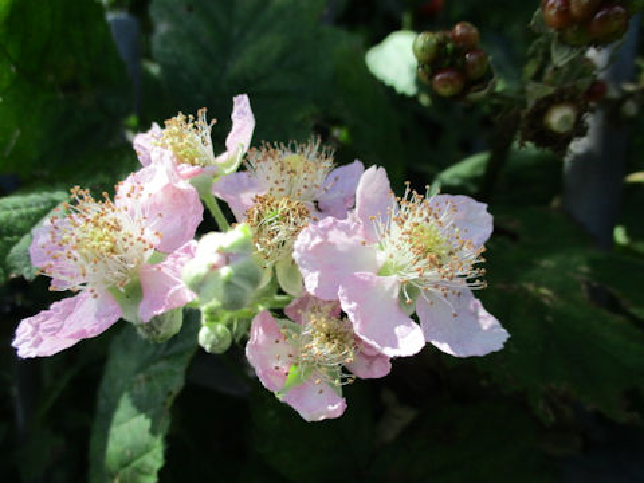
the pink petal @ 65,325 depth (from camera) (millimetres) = 133
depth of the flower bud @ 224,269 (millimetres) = 121
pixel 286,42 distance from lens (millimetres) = 179
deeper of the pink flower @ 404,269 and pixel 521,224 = pixel 521,224
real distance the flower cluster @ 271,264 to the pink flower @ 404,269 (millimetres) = 18
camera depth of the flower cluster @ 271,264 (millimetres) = 134
